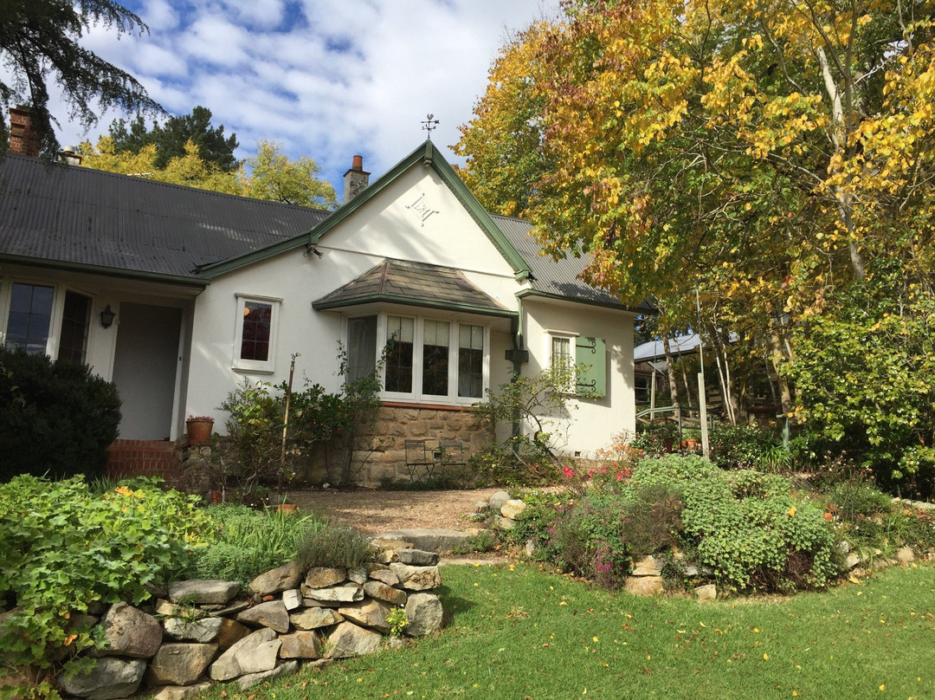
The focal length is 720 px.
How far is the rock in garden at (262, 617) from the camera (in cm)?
476.2
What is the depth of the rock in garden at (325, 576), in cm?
505.9
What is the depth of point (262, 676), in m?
4.54
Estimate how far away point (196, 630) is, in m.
4.45
